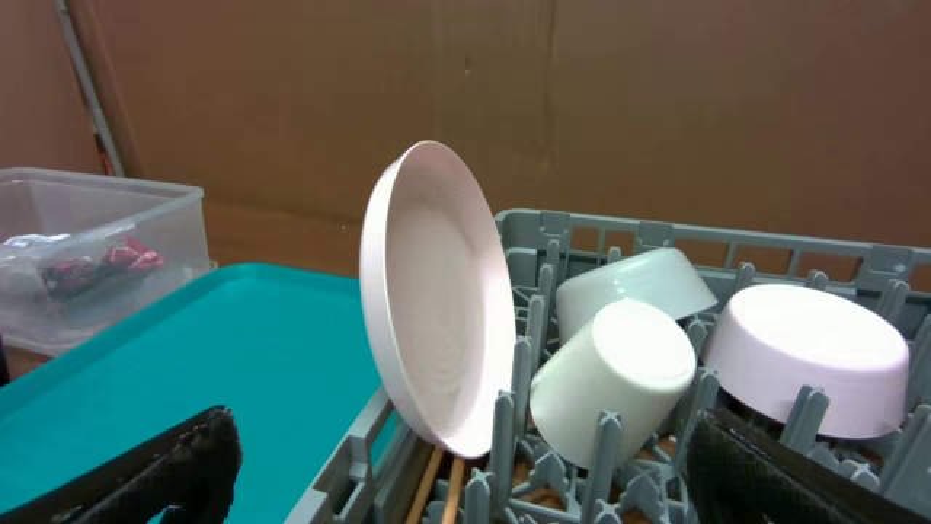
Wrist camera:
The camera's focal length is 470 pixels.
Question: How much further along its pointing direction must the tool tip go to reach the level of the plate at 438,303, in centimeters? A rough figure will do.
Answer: 19

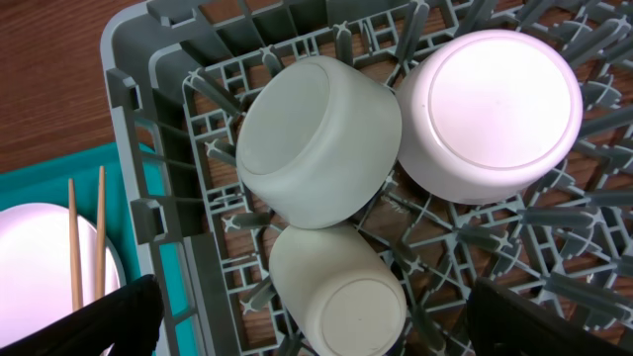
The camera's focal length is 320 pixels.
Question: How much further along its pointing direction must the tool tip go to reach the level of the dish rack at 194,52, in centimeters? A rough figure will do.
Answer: 23

